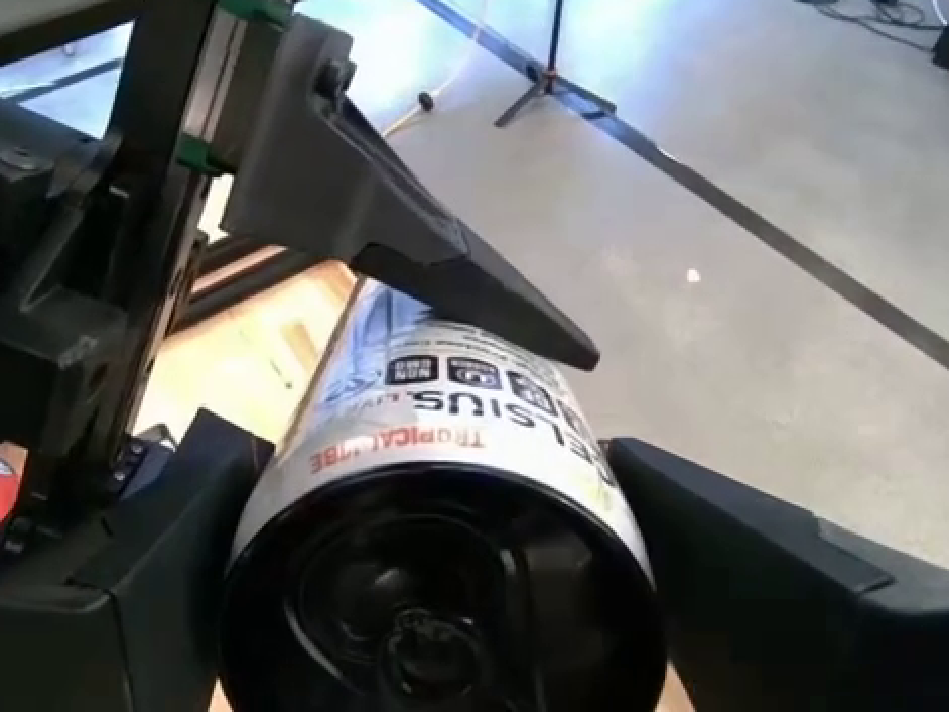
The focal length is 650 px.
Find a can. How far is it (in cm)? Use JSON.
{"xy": [434, 440], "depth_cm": 7.8}
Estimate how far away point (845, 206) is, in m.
1.826
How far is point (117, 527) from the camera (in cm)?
7.0
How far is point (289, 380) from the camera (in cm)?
58.6
